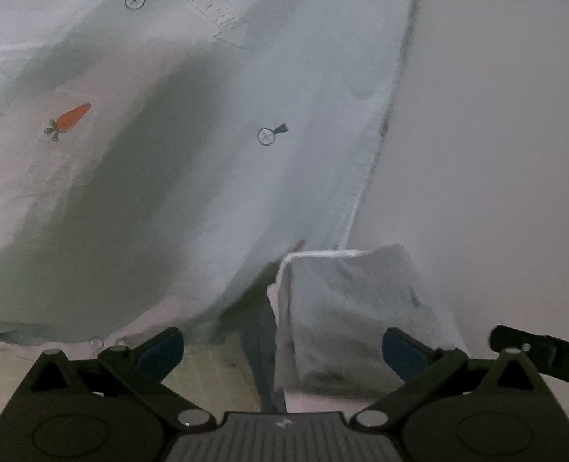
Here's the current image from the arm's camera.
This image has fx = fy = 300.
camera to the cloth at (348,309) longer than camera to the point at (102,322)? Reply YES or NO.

NO

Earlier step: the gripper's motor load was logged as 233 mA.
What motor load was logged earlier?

233 mA

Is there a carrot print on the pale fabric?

Yes, an orange carrot.

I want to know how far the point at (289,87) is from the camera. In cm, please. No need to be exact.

about 45 centimeters

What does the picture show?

A black gripper with blue pads faces a folded grey cloth, with a pale sheet printed with small drawings hanging beside a plain wall.

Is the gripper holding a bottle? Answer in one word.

No

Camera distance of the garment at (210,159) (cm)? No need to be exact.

about 43 centimeters

